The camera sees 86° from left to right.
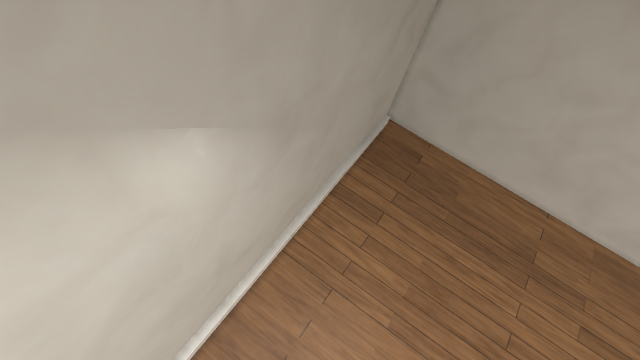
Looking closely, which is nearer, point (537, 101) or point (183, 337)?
point (183, 337)

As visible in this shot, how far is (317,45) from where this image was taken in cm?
124.7

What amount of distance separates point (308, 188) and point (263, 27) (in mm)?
1555

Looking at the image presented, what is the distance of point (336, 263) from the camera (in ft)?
8.282

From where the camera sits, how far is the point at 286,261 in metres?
2.475

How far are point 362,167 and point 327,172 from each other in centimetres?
53.5

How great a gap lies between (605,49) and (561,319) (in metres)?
1.893

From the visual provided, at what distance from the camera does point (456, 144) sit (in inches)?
125.08

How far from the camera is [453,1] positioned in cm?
240.6

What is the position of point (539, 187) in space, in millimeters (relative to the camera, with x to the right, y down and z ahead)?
(1902, 65, 2971)

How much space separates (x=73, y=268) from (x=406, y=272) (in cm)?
219.6

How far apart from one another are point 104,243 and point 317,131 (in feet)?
3.863

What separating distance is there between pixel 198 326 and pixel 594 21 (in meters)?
2.963

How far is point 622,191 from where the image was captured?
8.490 ft

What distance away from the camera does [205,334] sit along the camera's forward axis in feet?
6.757

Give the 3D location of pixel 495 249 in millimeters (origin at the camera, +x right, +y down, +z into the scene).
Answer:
(1432, 567, 2797)

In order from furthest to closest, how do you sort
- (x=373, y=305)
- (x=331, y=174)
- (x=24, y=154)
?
(x=331, y=174) → (x=373, y=305) → (x=24, y=154)

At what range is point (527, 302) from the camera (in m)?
2.586

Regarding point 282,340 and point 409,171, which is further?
point 409,171

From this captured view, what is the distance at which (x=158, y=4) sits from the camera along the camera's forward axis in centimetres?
61.5

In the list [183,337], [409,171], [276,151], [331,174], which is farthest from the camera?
[409,171]

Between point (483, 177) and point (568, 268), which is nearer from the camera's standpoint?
point (568, 268)

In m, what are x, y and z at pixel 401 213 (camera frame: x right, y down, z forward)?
(0.677, 0.278, 2.849)
